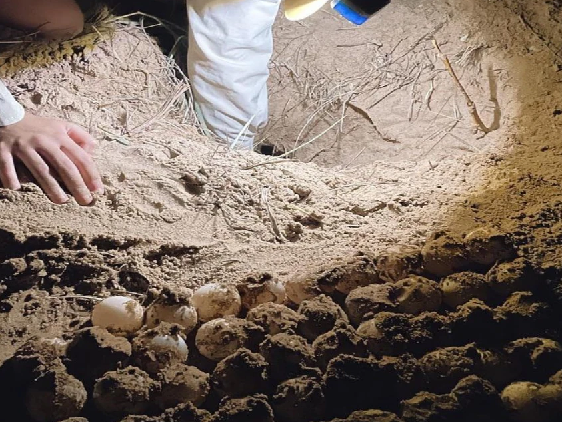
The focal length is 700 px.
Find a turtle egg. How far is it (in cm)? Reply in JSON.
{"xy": [171, 311], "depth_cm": 68.0}
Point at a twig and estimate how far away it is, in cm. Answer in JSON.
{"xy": [462, 89], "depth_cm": 116.7}
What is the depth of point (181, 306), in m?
0.68
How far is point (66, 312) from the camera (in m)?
0.70
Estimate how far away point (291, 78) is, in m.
1.38
